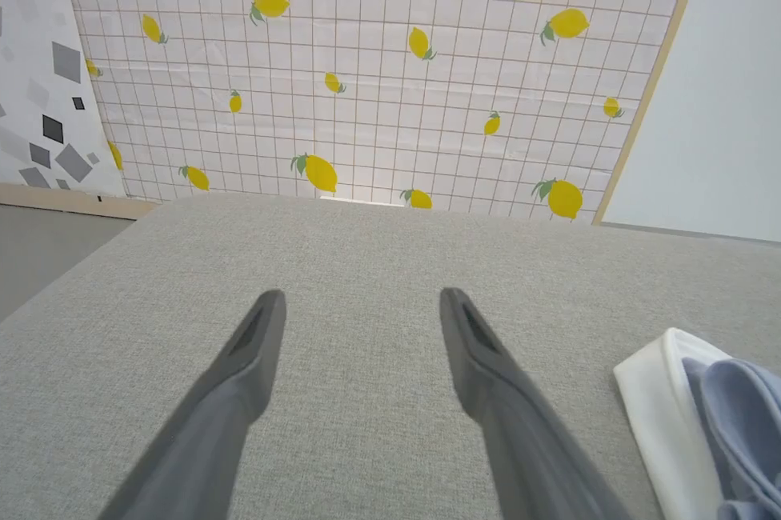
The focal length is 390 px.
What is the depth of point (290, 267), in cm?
35.3
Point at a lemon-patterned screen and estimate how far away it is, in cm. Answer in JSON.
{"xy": [355, 97], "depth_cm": 89.1}
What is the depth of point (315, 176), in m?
1.018
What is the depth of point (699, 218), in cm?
107.3
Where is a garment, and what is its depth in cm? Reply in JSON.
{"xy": [756, 432], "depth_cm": 16.4}
